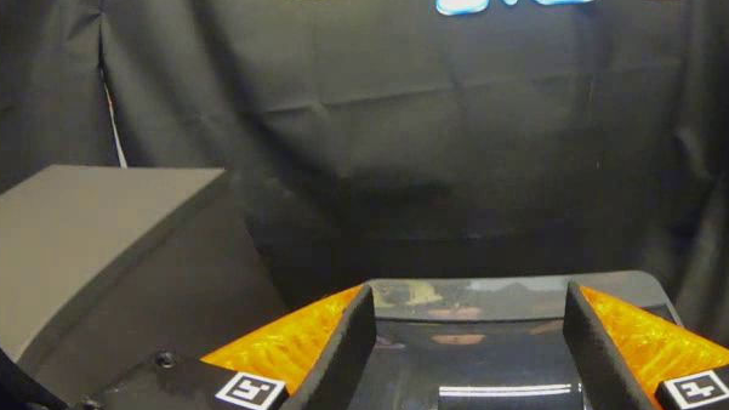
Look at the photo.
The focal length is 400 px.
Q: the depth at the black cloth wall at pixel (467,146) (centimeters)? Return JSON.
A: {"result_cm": 84.4}
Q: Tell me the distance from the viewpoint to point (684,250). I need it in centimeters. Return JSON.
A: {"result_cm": 83.7}
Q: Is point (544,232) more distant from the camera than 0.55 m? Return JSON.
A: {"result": true}
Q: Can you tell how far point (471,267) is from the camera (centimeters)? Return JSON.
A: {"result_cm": 97.8}
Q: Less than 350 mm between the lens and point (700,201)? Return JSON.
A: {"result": false}
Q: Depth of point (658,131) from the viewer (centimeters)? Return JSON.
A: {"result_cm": 72.4}
